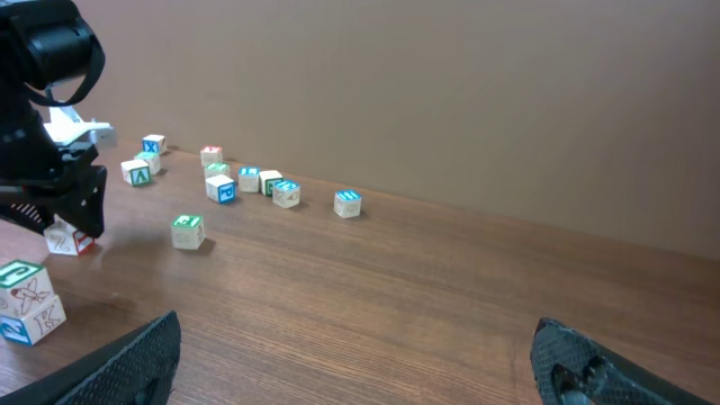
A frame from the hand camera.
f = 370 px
Depth estimate for the spot at (207, 59), please. Measure in cm.
about 63.5 cm

Is the spot at (136, 387) farther from the camera than the spot at (294, 206)?
no

Is the spot at (222, 336) or the spot at (480, 223) the nearer one?
the spot at (222, 336)

Find the depth of the spot at (287, 185). Measure in cm.
about 55.6 cm

Along the viewing direction, how far away is the spot at (63, 154), in cm?
about 34.5 cm

Estimate the distance that separates the spot at (63, 154) and the spot at (222, 336). Measure in cm.
about 23.1 cm

Any idea how far the spot at (136, 387) is from the spot at (287, 185), in cm?
about 48.6 cm

Give the 3D distance separating the spot at (207, 59) and the spot at (294, 206). Measure in cm.
about 31.3 cm

